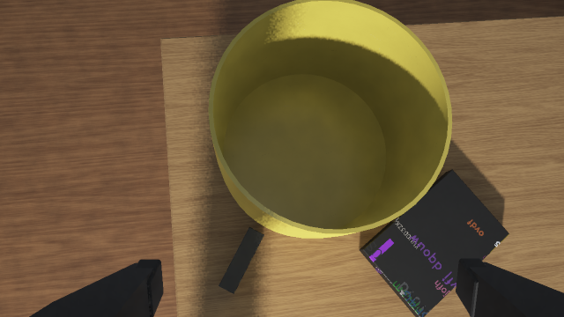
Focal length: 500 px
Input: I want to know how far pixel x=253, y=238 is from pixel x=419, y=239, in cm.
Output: around 17.9 cm
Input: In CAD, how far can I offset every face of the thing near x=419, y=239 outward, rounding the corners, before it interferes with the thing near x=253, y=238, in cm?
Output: around 10.5 cm
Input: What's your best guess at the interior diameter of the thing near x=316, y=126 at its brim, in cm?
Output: around 19.3 cm
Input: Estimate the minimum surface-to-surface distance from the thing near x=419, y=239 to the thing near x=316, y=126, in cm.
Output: around 2.3 cm
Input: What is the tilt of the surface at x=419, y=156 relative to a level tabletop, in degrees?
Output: around 89°
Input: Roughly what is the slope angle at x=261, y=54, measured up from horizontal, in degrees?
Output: around 89°
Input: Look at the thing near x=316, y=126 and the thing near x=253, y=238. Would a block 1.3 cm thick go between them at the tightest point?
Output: no
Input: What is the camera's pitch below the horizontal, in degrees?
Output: around 77°
